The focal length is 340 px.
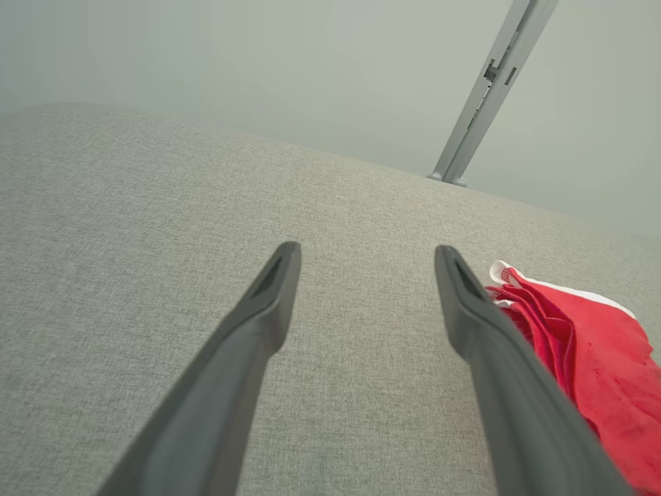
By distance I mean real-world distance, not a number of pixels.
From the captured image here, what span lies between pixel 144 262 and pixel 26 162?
6.23 inches

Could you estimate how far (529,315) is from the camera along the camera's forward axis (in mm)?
218

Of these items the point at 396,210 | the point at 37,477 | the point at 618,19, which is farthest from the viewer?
the point at 618,19

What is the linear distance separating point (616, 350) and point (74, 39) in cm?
88.4

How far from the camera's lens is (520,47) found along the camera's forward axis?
57.0cm

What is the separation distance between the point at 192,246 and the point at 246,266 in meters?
0.041

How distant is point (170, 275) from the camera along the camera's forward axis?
8.77 inches

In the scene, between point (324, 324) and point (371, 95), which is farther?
point (371, 95)

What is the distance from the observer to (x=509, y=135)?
2.231 ft

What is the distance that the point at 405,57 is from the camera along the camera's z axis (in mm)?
590

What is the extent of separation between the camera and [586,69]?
58.7cm

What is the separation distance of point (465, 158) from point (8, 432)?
0.767 metres

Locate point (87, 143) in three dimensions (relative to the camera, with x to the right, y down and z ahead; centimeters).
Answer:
(-22.2, -9.5, 31.3)

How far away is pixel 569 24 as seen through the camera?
1.781 feet

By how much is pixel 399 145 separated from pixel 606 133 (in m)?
0.451

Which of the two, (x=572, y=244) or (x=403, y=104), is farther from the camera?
(x=403, y=104)

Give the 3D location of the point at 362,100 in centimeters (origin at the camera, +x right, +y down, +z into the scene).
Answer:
(6.1, -28.7, 64.2)

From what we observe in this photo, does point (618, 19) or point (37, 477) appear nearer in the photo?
point (37, 477)

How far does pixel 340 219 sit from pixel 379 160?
18.04 inches

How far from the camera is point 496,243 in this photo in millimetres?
339

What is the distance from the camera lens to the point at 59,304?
19.5 centimetres

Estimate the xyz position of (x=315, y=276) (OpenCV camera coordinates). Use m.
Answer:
(-0.011, 0.021, 0.247)

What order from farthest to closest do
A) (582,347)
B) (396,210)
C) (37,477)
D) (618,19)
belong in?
(618,19), (396,210), (582,347), (37,477)
